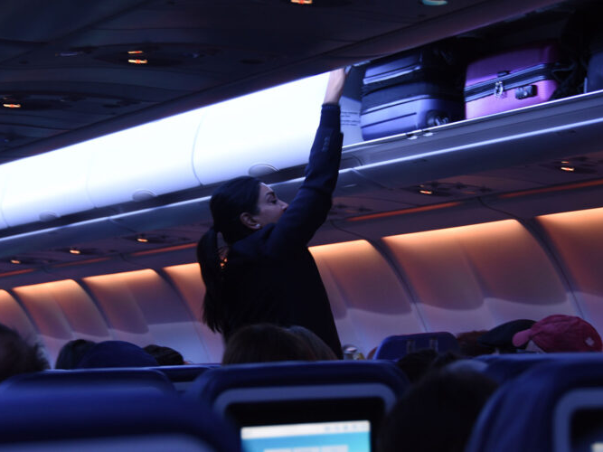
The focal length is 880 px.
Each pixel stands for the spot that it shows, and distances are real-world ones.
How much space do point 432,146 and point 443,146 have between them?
0.12 m

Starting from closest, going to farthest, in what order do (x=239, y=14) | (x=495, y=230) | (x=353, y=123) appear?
(x=239, y=14) → (x=353, y=123) → (x=495, y=230)

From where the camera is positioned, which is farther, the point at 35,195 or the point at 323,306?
the point at 35,195

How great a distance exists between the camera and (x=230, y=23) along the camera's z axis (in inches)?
154

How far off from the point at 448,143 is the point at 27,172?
7.63 meters

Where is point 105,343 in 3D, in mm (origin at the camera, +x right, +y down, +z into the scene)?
(-872, 524, 3910)

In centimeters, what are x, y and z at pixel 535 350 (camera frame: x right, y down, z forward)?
(144, 77, 544)

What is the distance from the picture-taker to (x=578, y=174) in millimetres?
8006

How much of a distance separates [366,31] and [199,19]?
0.76 meters

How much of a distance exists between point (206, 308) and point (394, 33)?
5.45ft

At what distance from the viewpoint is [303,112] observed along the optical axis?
8289 mm

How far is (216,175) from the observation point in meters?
9.46

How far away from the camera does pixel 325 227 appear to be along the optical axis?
11391mm

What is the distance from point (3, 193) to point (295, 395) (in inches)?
481

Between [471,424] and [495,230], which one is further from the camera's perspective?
[495,230]

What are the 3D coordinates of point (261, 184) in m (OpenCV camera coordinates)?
(-0.15, -0.15, 3.22)

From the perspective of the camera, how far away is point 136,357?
393 centimetres

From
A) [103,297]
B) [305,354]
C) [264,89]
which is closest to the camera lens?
[305,354]

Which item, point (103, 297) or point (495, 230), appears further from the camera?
point (103, 297)

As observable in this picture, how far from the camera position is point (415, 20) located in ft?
12.7

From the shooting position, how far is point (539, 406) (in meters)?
0.91

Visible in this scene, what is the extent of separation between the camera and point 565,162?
24.3ft

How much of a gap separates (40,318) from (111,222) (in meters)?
8.82
